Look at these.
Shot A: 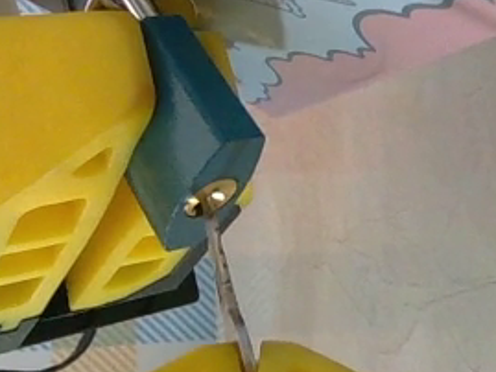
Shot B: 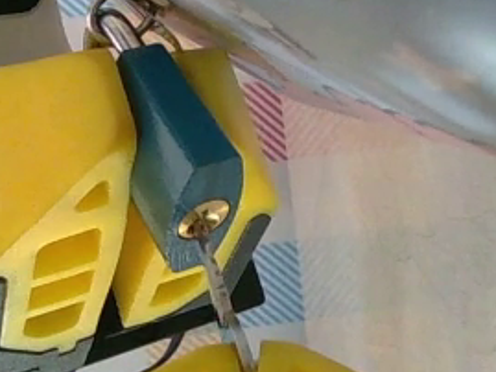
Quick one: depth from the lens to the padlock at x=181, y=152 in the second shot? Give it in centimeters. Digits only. 9.3
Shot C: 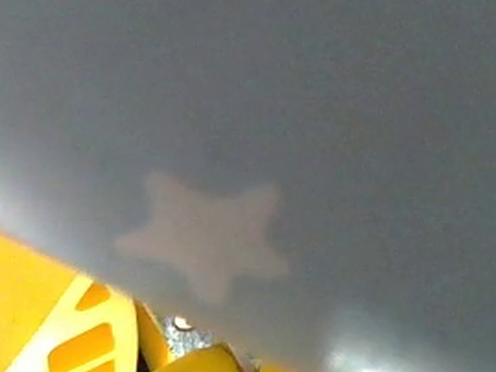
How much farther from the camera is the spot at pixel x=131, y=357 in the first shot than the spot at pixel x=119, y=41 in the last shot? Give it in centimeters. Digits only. 71.9
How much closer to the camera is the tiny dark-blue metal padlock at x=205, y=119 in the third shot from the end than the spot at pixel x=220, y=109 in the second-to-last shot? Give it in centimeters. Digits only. 2.0
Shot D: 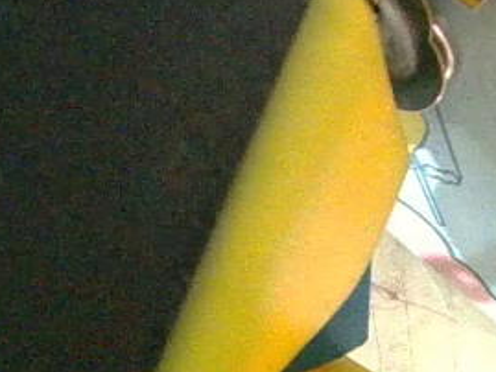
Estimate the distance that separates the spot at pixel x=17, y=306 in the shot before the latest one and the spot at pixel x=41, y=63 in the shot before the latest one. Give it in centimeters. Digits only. 6.1
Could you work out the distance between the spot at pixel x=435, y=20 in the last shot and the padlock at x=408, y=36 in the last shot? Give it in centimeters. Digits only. 0.4
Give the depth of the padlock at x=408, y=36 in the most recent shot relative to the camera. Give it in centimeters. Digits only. 7.3
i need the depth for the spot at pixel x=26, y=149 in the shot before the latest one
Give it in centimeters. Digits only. 6.0
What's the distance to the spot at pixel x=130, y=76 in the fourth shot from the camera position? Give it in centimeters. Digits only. 3.6
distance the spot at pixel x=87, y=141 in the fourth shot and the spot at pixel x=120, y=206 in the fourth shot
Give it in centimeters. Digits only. 0.4
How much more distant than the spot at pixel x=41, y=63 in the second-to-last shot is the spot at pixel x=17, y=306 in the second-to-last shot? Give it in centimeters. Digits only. 5.1
